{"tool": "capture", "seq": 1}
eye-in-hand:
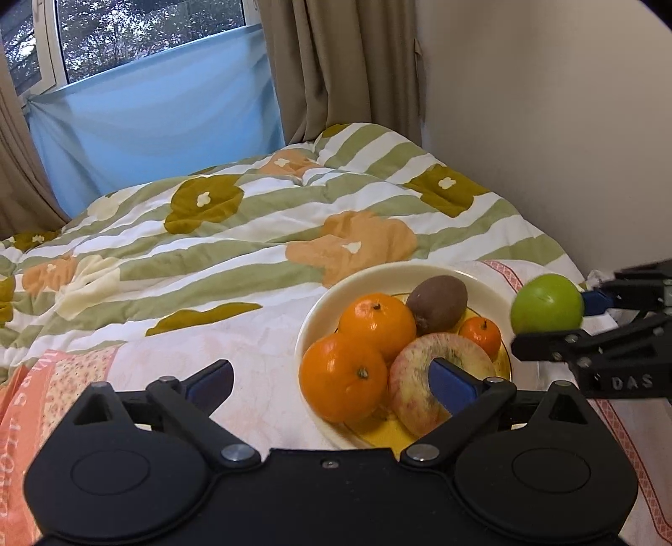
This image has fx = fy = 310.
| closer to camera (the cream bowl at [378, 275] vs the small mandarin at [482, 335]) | The small mandarin |
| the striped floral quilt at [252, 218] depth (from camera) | 74.2 centimeters |
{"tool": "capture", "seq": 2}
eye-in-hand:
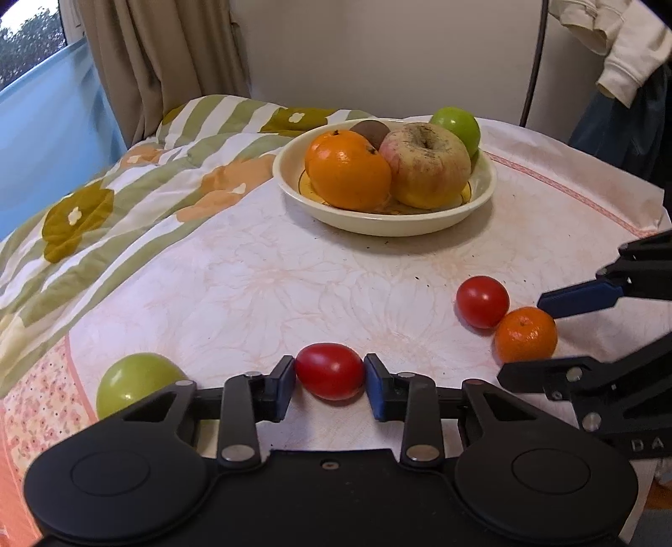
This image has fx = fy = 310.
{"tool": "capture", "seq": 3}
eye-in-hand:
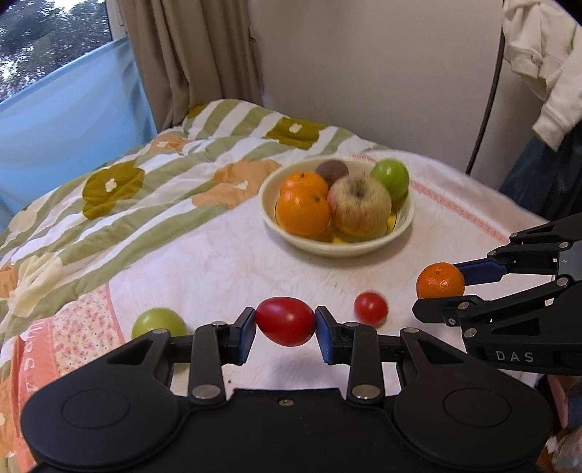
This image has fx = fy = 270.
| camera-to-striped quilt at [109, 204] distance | 71.7 centimeters |
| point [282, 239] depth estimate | 32.8 centimeters |
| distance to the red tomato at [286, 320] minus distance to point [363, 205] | -13.4 centimeters |
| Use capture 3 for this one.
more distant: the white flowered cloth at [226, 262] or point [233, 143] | Point [233, 143] |
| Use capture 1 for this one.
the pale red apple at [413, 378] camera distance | 17.8 centimeters |
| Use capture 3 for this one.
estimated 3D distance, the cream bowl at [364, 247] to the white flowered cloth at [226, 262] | 15.5 centimeters |
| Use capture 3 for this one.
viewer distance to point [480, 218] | 33.3 centimeters |
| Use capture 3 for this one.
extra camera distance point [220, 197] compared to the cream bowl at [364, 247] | 44.2 centimeters |
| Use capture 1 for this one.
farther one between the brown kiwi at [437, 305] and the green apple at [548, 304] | The brown kiwi |
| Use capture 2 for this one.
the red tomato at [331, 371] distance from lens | 13.6 centimeters |
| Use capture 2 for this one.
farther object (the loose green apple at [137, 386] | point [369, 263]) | Point [369, 263] |
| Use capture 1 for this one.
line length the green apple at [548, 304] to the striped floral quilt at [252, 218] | 69.3 centimeters |
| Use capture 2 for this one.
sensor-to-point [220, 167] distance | 69.1 centimeters |
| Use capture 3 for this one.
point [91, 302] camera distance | 28.0 centimeters |
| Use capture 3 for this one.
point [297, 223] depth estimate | 27.1 centimeters |
